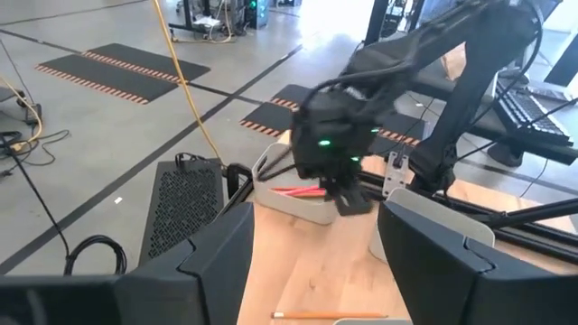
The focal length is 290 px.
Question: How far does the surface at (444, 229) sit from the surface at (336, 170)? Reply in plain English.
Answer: distance from the surface at (336, 170) to the surface at (444, 229) is roughly 36.5 cm

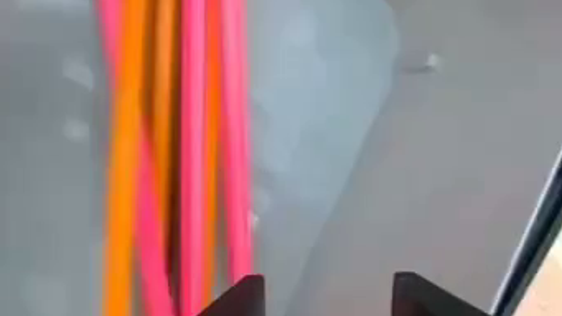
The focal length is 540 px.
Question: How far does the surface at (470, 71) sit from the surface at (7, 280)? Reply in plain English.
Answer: distance from the surface at (7, 280) to the surface at (470, 71) is roughly 15.9 cm

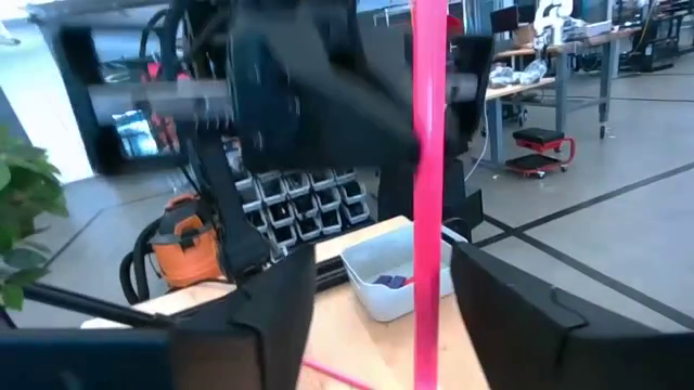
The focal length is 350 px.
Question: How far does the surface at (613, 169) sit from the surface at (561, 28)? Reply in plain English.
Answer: distance from the surface at (561, 28) to the surface at (613, 169) is roughly 138.4 cm

